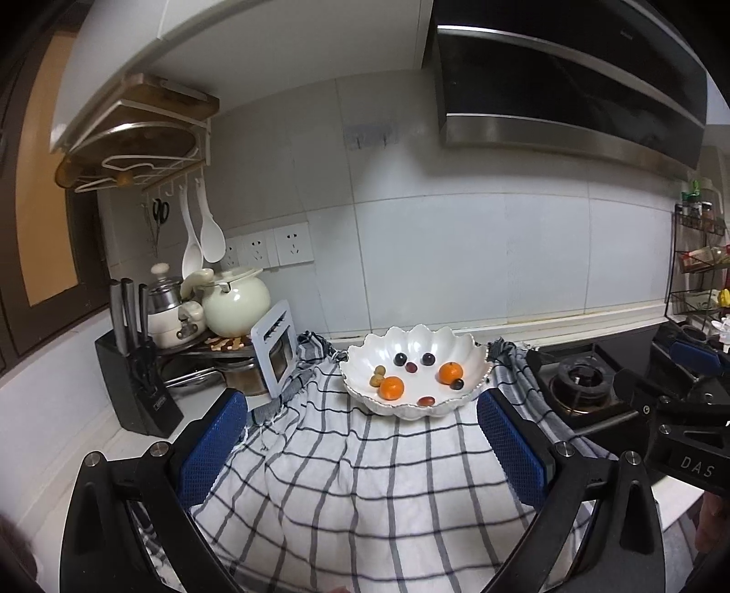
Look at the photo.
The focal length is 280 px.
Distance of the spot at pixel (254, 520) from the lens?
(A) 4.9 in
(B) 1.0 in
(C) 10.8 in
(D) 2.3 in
(C) 10.8 in
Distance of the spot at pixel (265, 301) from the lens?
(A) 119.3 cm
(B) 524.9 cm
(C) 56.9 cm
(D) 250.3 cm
(C) 56.9 cm
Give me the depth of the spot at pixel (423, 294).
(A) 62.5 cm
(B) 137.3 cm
(A) 62.5 cm
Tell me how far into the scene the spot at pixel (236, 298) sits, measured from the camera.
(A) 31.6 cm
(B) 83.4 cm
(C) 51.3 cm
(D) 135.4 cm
(C) 51.3 cm
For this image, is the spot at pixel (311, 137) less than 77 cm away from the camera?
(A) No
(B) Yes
(B) Yes
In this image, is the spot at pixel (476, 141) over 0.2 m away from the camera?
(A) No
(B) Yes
(B) Yes
